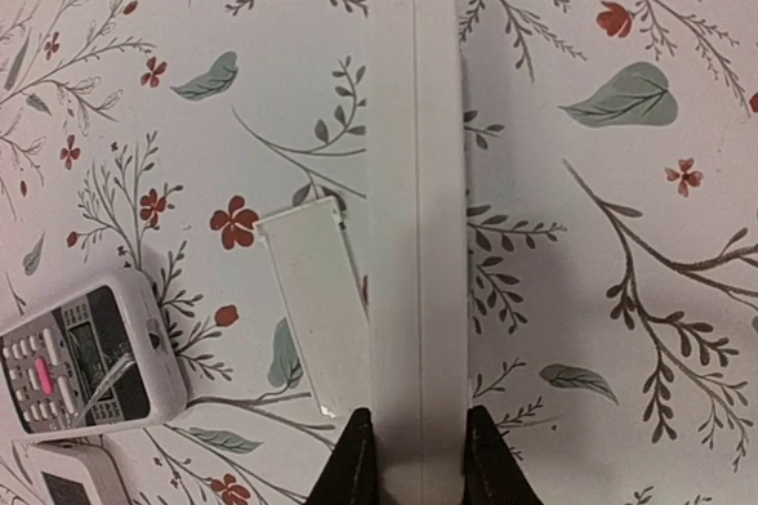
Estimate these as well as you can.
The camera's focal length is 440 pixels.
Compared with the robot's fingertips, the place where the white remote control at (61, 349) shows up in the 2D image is higher.
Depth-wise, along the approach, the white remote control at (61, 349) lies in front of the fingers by 0.02 m.
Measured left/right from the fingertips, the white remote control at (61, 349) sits 0.13 m left.
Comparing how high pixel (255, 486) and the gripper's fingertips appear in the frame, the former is lower.
